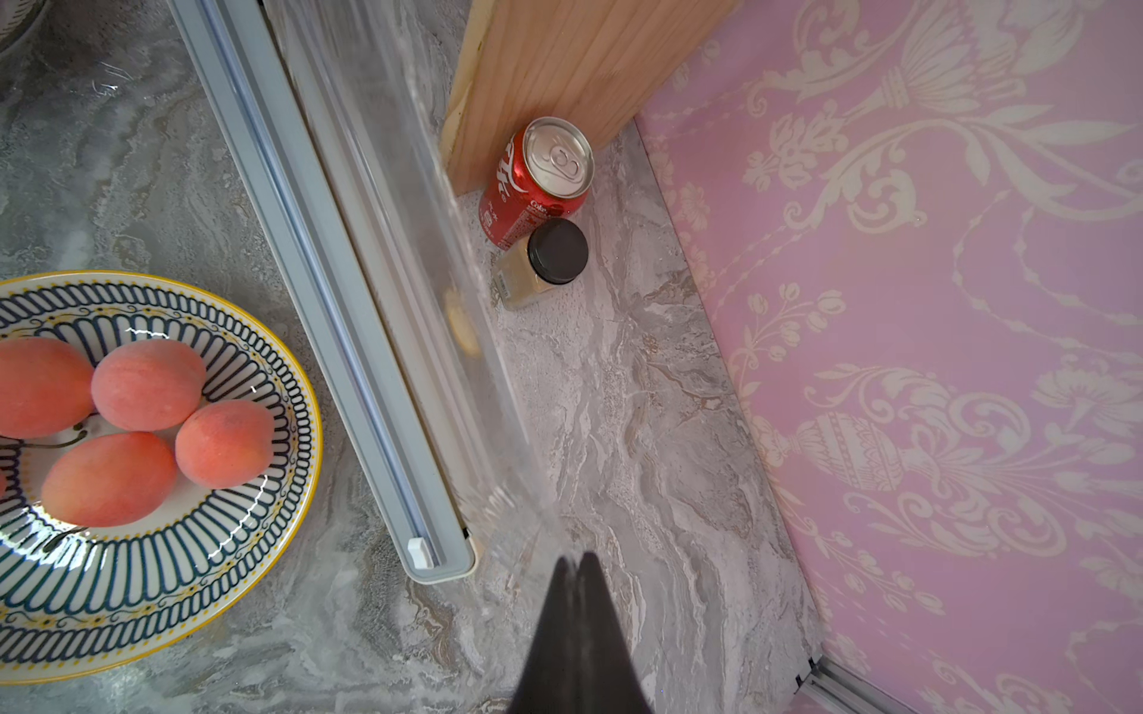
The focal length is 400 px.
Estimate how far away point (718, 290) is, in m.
0.468
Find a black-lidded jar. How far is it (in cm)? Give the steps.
Pixel: (542, 263)
Opposite edges: (524, 239), (555, 286)
Size in the image = √((555 - 524)² + (286 - 239)²) = 56 px
Physical size ≈ 3.8 cm
Depth = focal length · physical size / size in the image = 400 · 3.8 / 56 = 27.1 cm
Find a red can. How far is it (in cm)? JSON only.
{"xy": [537, 189], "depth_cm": 27.4}
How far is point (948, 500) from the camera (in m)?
0.345
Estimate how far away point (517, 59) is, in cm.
21.5
